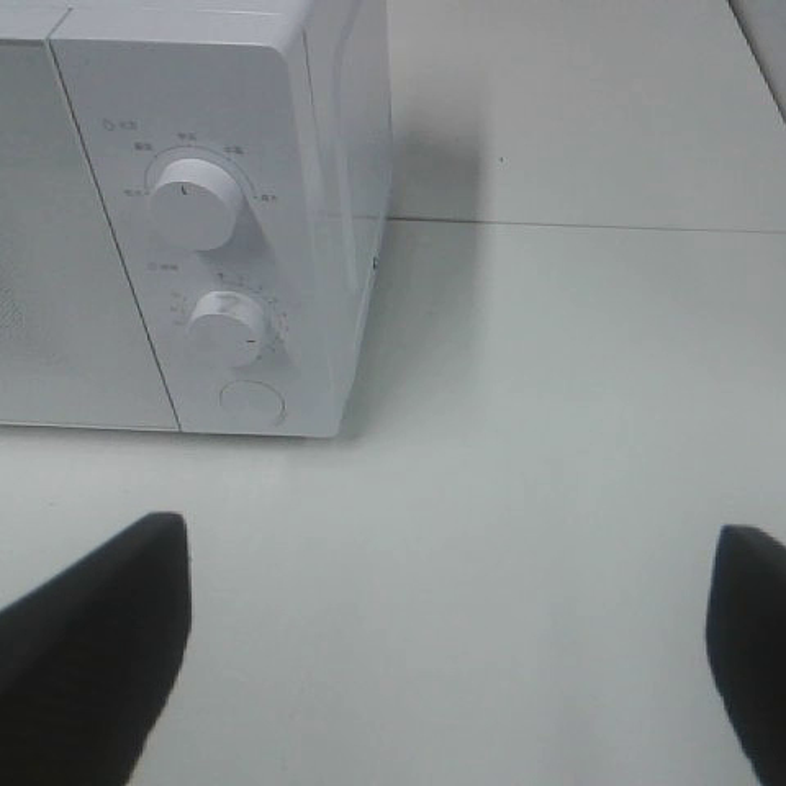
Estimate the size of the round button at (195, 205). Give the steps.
Physical size ≈ 4.0 cm
Edges: (176, 245), (215, 166)
Apparent size = √((215 - 176)² + (245 - 166)²) = 88 px
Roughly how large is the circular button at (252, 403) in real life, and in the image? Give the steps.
Physical size ≈ 3.4 cm
Edges: (221, 403), (282, 403)
Apparent size = 282 - 221 = 61 px
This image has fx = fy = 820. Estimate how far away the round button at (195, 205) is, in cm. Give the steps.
Distance = focal length · physical size / apparent size = 820 · 4.0 / 88 = 37.3 cm
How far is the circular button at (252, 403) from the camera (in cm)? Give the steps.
Distance = focal length · physical size / apparent size = 820 · 3.4 / 61 = 45.7 cm
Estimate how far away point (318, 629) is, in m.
0.41
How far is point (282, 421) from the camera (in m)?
0.47
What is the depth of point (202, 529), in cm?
44.6
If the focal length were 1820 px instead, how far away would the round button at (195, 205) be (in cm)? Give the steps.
Distance = focal length · physical size / apparent size = 1820 · 4.0 / 88 = 82.7 cm
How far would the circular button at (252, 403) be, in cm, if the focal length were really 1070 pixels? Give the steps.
Distance = focal length · physical size / apparent size = 1070 · 3.4 / 61 = 59.6 cm
